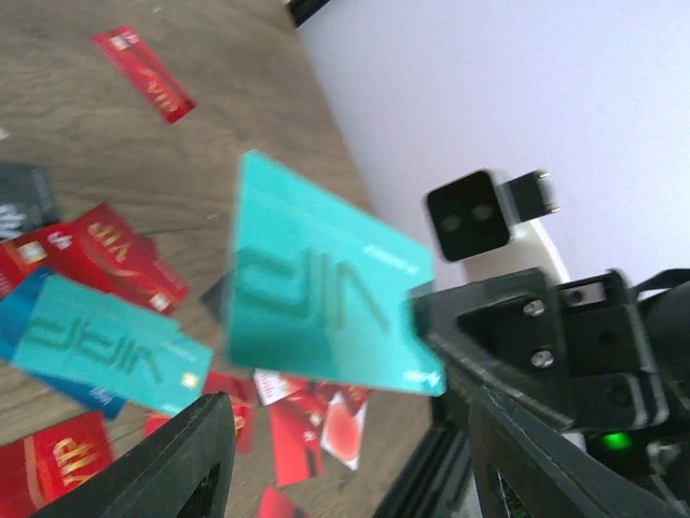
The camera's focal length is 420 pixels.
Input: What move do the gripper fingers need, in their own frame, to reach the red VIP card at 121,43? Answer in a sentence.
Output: My fingers reach the red VIP card at 121,43 once I move 19.7 cm to the left, 9.1 cm up and 33.2 cm forward.
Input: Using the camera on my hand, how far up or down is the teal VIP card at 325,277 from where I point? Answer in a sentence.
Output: Viewed through the wrist-mounted camera, the teal VIP card at 325,277 is displaced vertically from the gripper's boresight by 2.0 cm up.
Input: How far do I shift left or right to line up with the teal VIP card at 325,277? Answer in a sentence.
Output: With respect to the gripper tips, the lateral displacement of the teal VIP card at 325,277 is 0.7 cm to the left.
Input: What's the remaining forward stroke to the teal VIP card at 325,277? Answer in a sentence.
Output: For the fingertips to be even with the teal VIP card at 325,277, the arm must advance 2.9 cm.
